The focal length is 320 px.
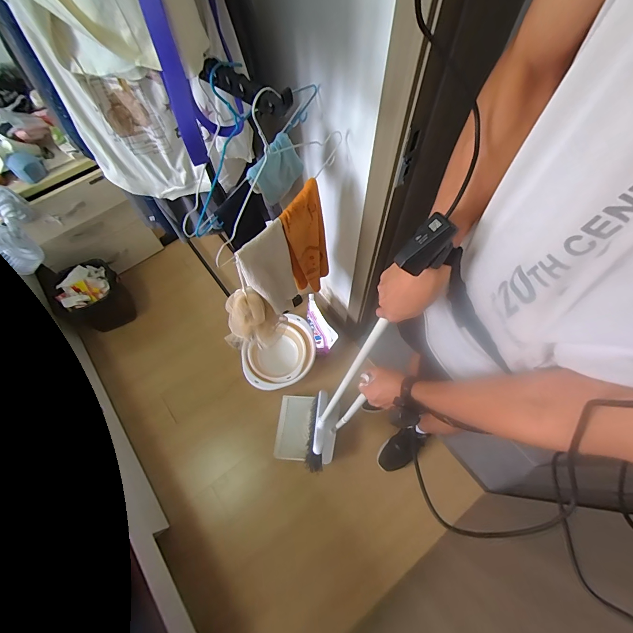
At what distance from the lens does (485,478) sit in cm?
120.1

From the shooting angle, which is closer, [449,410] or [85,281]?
[449,410]

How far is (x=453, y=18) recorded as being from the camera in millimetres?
426

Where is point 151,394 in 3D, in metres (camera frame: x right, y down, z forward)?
(-0.659, 0.309, 1.283)

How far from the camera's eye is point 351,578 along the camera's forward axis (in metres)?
1.080

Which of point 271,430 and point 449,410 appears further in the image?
point 271,430

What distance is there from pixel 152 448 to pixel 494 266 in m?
1.277

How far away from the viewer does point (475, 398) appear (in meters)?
0.392

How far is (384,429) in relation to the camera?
1.312m

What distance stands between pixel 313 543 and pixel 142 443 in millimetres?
719

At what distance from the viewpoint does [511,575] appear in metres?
0.634

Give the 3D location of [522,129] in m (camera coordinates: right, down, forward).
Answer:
(0.213, -0.194, 0.334)

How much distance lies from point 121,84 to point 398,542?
1.499 metres

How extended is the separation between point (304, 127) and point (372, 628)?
1387mm

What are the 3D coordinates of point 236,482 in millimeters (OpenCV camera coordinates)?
(-306, 633, 1224)

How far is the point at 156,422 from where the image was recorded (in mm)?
1228

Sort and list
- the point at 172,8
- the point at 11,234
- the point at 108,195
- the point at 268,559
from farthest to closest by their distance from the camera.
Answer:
1. the point at 108,195
2. the point at 268,559
3. the point at 11,234
4. the point at 172,8

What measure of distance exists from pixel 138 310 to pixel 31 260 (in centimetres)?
47.4

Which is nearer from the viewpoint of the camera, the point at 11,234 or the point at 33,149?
the point at 11,234

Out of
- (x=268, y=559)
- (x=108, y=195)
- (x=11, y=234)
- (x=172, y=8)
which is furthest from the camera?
(x=108, y=195)

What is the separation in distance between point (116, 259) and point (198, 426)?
0.875 m

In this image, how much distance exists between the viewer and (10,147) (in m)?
1.085

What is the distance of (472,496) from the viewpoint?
1182mm
